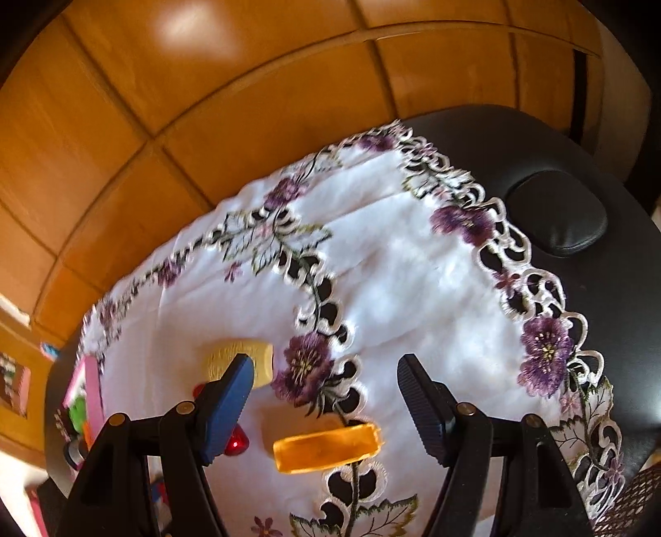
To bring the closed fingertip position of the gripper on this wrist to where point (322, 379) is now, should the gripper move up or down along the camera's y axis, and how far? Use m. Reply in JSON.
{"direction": "down", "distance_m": 0.033}

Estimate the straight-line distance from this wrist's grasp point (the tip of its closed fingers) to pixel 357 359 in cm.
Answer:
6.2

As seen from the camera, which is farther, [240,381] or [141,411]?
[141,411]

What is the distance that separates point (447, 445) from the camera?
0.06 m

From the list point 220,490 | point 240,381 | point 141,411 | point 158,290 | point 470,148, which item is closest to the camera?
point 240,381

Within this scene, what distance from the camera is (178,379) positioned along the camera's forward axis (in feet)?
0.77

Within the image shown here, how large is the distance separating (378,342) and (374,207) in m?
0.14

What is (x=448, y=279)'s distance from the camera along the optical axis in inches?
7.42

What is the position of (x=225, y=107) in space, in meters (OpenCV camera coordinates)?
(-0.155, -0.284, 0.301)

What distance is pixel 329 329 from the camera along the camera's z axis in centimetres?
20.6

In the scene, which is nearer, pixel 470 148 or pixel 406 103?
pixel 470 148

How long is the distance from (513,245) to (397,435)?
184 mm

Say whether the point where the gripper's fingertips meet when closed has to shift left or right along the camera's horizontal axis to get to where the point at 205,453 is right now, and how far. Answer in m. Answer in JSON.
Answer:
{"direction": "left", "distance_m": 0.037}

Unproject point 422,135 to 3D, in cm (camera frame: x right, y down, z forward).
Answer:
(13.8, -21.8, 29.6)

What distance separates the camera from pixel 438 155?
26.5cm

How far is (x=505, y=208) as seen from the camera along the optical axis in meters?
0.19

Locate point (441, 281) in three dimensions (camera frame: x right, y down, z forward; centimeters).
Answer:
(9.4, -0.6, 19.0)

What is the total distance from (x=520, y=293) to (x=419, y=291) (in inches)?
3.41

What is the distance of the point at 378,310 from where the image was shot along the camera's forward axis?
0.20 meters

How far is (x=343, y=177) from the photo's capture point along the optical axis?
29.8 centimetres

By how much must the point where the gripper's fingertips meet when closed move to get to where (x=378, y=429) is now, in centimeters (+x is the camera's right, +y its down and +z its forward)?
(3.5, 5.9, 2.2)

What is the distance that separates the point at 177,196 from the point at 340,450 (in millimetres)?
466

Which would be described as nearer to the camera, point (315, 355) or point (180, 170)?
point (315, 355)

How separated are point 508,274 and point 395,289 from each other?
10.0 cm

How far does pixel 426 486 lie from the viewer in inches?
4.61

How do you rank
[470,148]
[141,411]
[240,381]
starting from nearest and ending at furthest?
1. [240,381]
2. [141,411]
3. [470,148]

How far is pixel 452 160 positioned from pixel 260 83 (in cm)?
30.2
